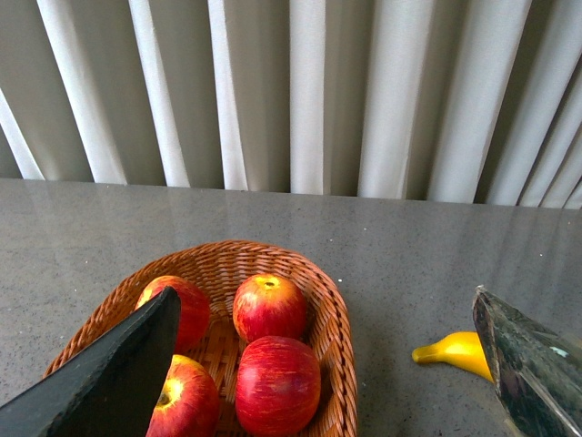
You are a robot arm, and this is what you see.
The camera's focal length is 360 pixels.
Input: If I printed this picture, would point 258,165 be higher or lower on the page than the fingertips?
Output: higher
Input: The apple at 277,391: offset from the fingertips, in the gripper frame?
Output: 1.8 cm to the left, then 15.7 cm down, then 8.2 cm forward
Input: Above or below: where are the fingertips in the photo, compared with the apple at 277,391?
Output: above
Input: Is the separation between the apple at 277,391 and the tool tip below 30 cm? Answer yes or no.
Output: yes
